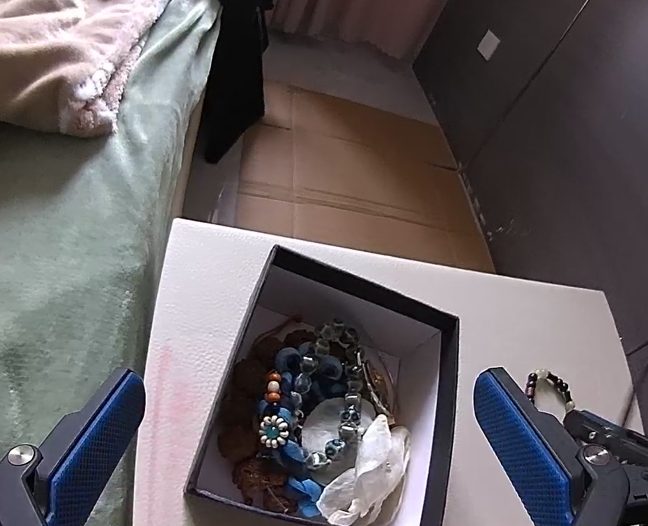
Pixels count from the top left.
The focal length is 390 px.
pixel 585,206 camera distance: 73.4cm
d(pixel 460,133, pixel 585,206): 58.3cm
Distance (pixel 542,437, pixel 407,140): 123.2cm
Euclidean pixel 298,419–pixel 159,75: 33.2cm
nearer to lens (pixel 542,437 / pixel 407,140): Pixel 542,437
